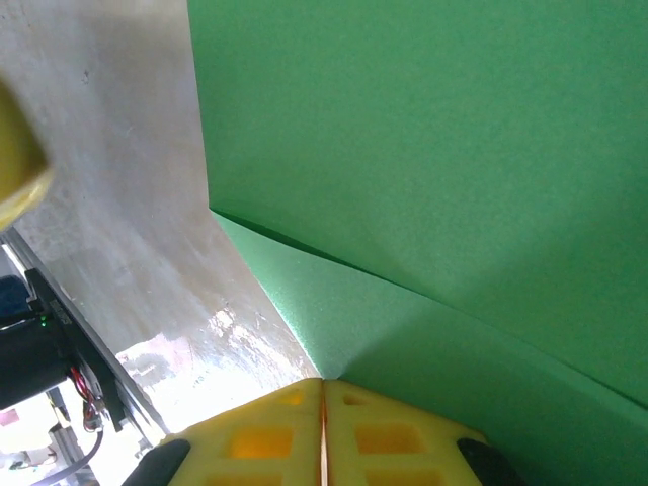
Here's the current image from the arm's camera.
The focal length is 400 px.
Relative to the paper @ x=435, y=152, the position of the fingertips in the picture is lower.
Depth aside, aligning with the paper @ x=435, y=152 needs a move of 1 cm to the right and 6 cm up.
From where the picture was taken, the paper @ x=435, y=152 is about 5 cm away.
